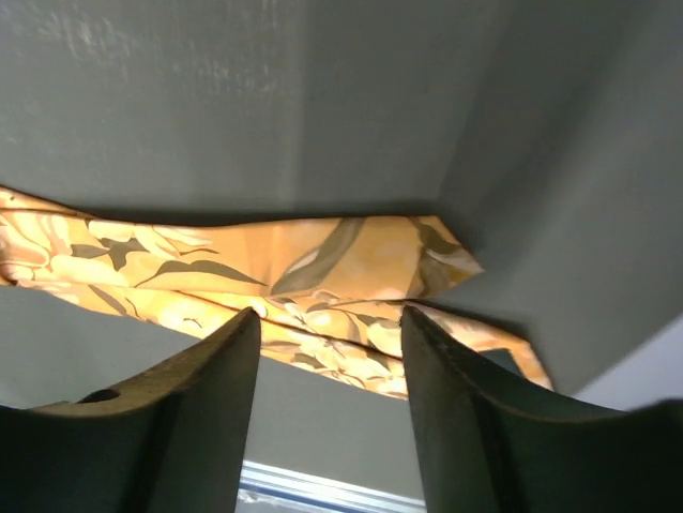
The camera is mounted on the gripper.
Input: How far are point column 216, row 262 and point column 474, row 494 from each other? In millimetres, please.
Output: 103
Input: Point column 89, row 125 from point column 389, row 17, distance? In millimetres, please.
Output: 90
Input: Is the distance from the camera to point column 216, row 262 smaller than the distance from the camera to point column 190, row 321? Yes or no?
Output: Yes
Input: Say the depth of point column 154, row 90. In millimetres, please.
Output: 110
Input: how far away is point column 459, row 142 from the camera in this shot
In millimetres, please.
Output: 106
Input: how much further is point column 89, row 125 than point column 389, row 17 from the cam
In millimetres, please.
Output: 32
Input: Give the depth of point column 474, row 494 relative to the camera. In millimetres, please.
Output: 73
